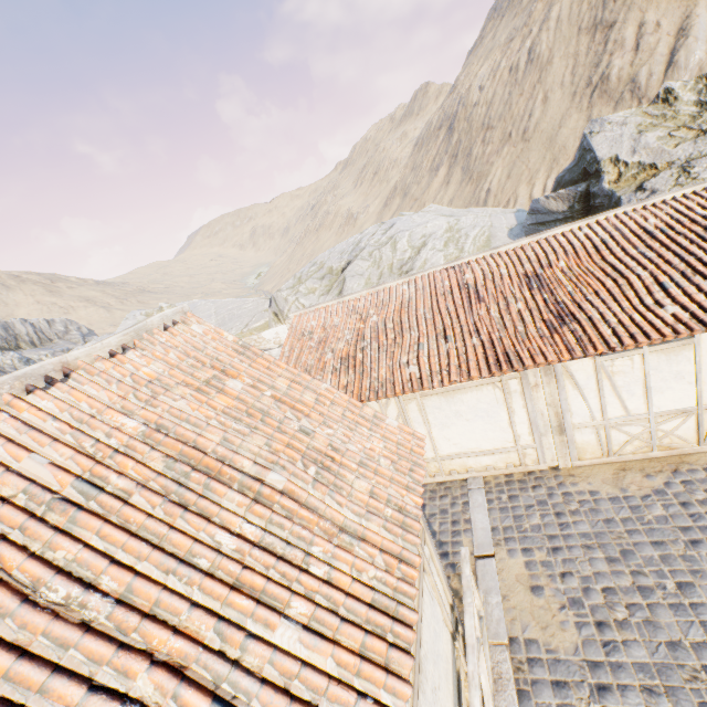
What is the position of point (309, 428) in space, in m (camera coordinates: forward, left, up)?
(4.61, 0.57, -0.97)

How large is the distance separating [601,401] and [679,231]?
3750mm

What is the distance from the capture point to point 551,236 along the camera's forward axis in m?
8.78

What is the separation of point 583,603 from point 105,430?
690cm

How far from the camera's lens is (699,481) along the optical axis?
21.3ft

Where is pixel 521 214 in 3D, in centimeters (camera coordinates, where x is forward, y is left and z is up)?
(2272, -1083, 891)

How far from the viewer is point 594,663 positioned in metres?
4.71

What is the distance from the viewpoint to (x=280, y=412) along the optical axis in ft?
15.1

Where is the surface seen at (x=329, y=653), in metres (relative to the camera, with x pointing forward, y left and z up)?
(2.62, 0.18, -2.23)

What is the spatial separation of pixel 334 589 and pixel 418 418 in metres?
5.48

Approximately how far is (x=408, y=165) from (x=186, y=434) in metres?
74.5

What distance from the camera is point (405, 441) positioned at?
16.9 ft

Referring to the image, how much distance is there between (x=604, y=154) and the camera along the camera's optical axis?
15172mm

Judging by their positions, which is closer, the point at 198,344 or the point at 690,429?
the point at 198,344

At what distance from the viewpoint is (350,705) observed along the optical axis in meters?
2.46

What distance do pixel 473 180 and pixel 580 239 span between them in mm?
39803

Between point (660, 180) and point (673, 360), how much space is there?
10227mm

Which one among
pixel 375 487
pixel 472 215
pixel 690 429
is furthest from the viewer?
pixel 472 215

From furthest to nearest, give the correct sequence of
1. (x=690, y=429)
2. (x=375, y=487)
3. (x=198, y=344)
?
(x=690, y=429) → (x=198, y=344) → (x=375, y=487)

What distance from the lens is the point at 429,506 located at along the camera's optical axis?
8.12 metres

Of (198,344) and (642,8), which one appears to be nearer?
(198,344)

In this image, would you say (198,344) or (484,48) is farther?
(484,48)

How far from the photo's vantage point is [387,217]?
6212 cm
